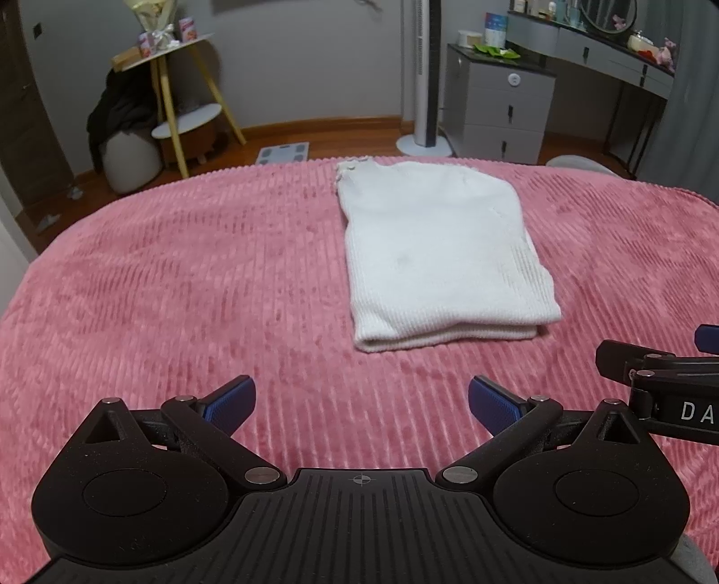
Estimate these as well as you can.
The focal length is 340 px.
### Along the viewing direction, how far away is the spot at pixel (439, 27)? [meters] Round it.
1.07 m

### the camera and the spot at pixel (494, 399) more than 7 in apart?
nope

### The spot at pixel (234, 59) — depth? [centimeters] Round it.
138 cm

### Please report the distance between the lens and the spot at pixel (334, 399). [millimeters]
295 mm

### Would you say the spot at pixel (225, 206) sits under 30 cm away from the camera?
nope

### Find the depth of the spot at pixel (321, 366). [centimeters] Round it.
31 cm

